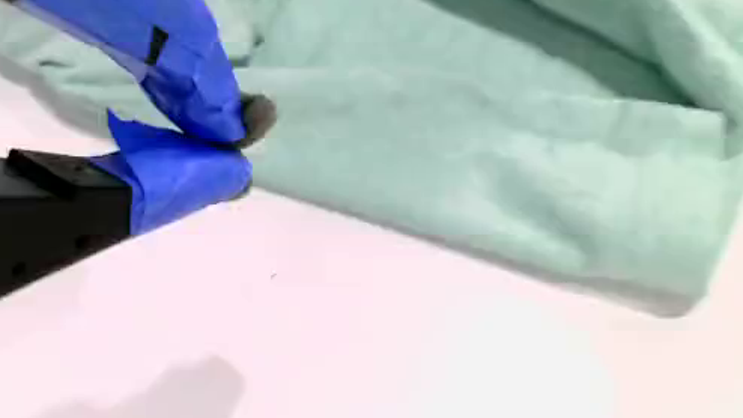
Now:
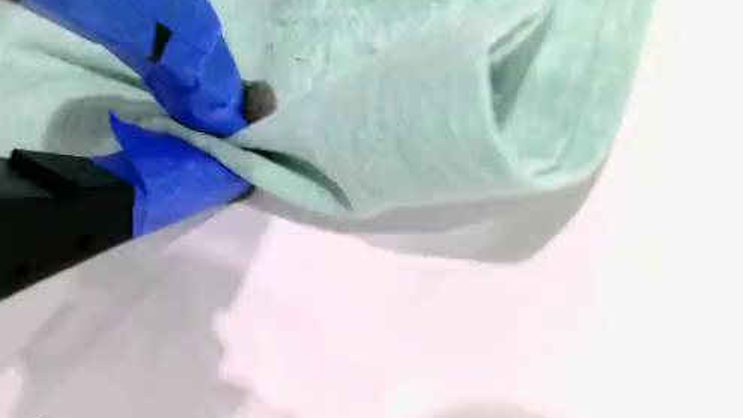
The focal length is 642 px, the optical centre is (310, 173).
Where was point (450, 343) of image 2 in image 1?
[621, 332]
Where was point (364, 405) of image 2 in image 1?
[558, 364]
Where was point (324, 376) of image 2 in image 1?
[527, 342]
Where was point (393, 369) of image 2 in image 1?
[580, 343]
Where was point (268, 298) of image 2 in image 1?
[485, 284]
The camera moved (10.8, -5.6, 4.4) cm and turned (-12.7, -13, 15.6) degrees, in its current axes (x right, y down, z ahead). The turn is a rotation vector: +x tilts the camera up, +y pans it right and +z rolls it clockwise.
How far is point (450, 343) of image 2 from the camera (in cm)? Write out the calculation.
In image 1: (621, 332)
Lens distortion: too large to triangulate
Depth by eye ≈ 12.3 cm
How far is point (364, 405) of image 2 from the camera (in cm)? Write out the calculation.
In image 1: (558, 364)
Lens distortion: too large to triangulate
Depth by eye ≈ 12.6 cm
